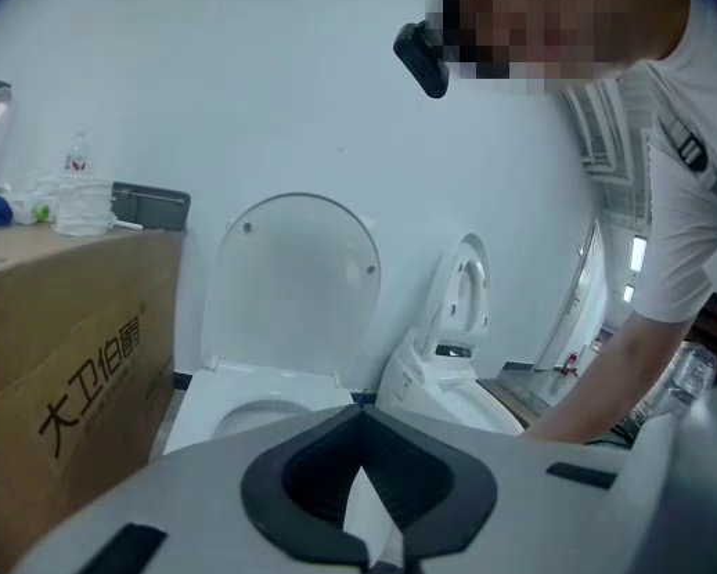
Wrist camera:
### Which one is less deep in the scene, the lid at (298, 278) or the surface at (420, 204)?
the lid at (298, 278)

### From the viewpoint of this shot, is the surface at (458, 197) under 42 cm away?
nope

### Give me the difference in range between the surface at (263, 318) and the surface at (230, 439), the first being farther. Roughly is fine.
35 cm

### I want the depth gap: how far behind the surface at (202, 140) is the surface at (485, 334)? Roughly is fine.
41 cm

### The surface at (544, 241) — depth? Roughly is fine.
129 cm

